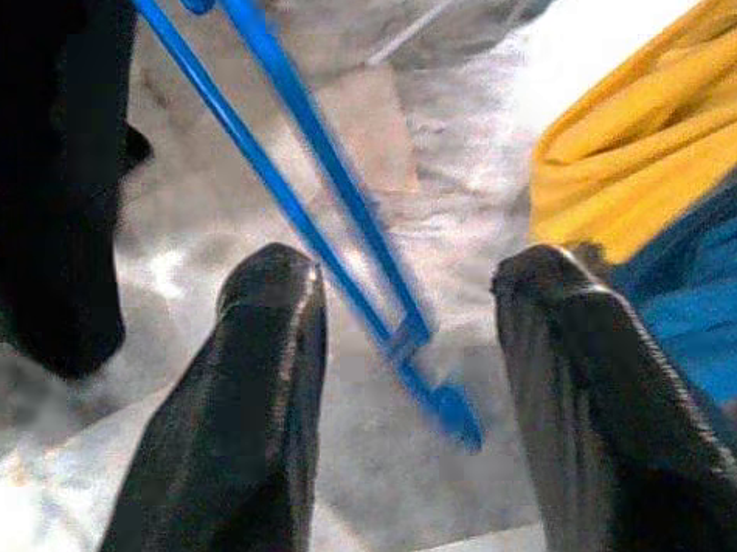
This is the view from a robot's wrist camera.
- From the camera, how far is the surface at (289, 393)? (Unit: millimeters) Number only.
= 64
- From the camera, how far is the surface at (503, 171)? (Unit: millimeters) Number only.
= 1265
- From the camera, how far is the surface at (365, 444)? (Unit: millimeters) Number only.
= 920
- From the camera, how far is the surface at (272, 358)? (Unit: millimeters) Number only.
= 67
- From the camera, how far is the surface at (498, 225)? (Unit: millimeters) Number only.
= 1202
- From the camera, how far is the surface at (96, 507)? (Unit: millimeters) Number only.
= 747
